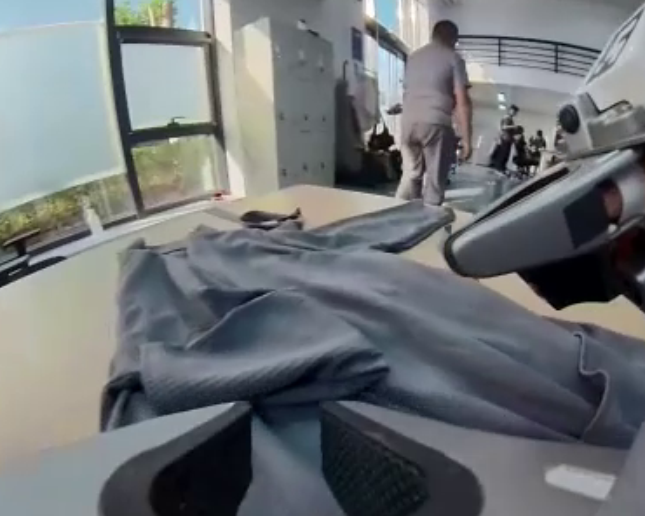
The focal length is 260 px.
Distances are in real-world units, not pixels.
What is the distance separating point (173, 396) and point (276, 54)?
7.317 feet

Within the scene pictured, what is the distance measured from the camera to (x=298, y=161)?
2197 millimetres

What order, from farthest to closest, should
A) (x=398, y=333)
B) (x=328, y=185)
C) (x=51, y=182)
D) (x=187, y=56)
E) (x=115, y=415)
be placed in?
(x=328, y=185) → (x=187, y=56) → (x=51, y=182) → (x=398, y=333) → (x=115, y=415)

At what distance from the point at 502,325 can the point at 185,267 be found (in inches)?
14.73

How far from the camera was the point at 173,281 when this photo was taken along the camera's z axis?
289 mm

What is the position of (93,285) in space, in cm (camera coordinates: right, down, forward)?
(-34.6, 3.7, 30.9)

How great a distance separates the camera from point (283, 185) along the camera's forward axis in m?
2.112

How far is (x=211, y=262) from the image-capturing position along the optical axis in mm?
338

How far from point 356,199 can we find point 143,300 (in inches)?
24.28

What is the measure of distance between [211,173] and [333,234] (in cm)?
237.1

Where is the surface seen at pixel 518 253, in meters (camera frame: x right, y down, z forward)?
(0.093, -0.003, 0.114)

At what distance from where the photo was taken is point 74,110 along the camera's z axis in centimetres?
124.3

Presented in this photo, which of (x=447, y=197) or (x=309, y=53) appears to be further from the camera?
(x=447, y=197)

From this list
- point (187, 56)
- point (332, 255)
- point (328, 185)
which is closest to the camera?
point (332, 255)

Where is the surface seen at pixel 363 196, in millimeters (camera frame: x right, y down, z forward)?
(123, -184, 782)

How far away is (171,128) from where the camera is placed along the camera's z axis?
6.185ft

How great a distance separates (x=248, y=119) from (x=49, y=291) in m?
2.107

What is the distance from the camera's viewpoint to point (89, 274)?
0.337m

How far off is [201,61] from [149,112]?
2.268 ft

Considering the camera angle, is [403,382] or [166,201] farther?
[166,201]

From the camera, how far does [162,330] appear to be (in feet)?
0.710

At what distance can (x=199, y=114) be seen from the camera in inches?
80.95

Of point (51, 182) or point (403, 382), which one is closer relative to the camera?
point (403, 382)
